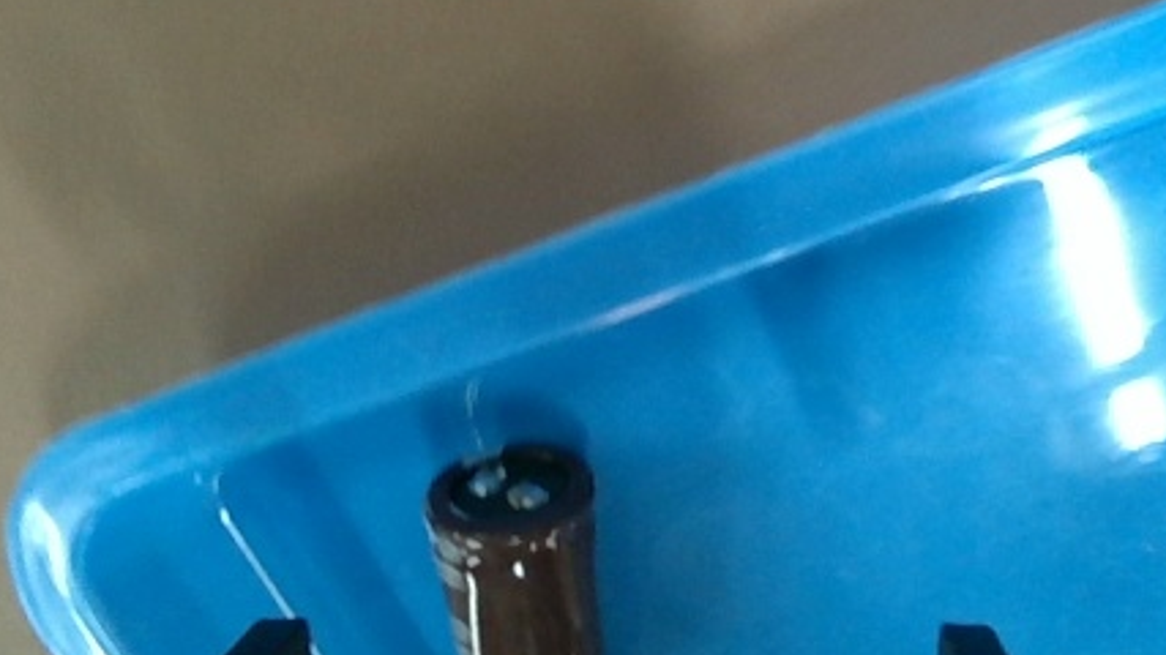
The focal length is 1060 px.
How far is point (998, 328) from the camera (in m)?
0.178
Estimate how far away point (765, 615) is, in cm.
20.7
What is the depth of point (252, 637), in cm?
14.1
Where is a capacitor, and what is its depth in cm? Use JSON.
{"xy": [525, 629], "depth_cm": 18.2}
